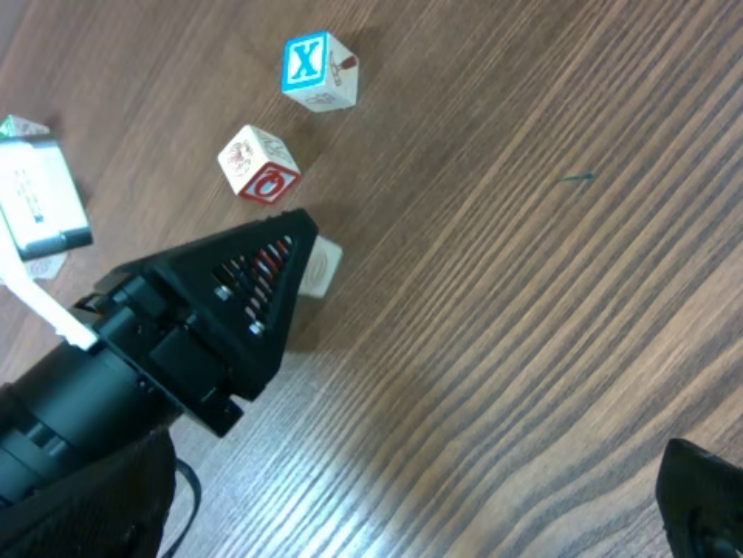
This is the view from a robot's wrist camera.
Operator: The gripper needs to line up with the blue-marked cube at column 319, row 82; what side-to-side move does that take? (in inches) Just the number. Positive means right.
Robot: -2.0
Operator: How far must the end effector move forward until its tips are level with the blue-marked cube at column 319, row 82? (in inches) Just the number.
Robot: 8.1
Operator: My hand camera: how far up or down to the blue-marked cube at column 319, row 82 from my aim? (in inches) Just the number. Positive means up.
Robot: 2.2
